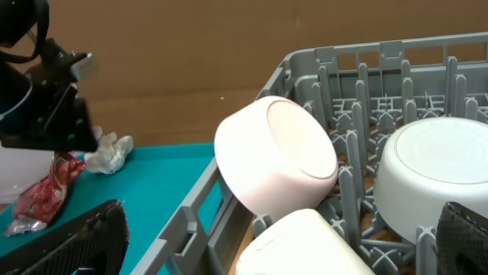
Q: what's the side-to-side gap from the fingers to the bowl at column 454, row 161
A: Right 12.1 cm.
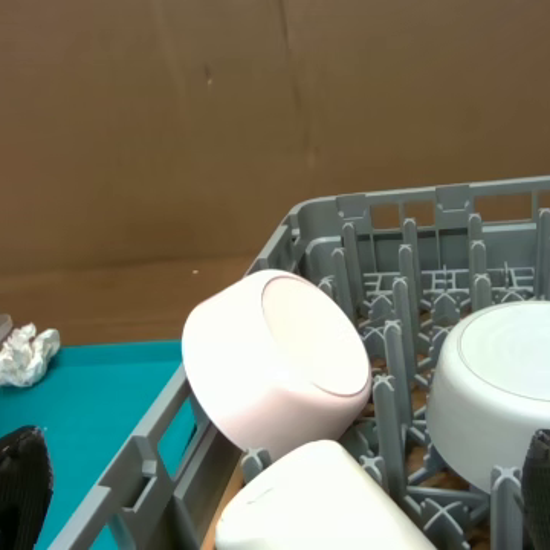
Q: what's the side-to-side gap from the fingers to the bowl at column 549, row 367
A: Right 12.1 cm.
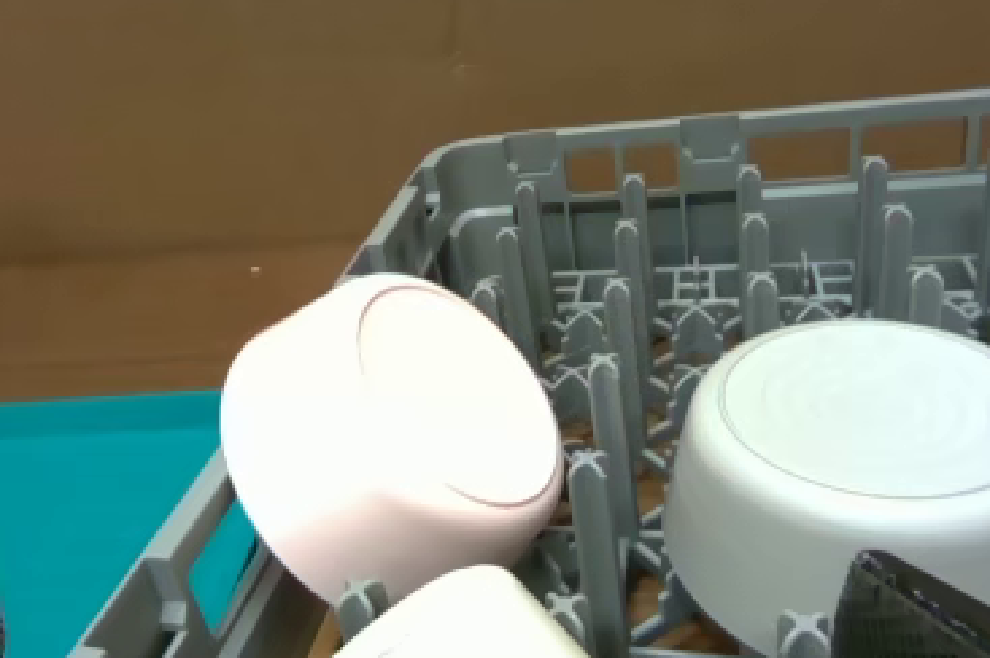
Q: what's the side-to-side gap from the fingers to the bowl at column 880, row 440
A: Right 12.0 cm.
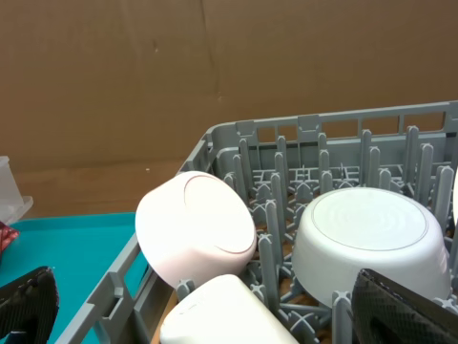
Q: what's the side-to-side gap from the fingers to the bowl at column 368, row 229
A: Right 12.0 cm.
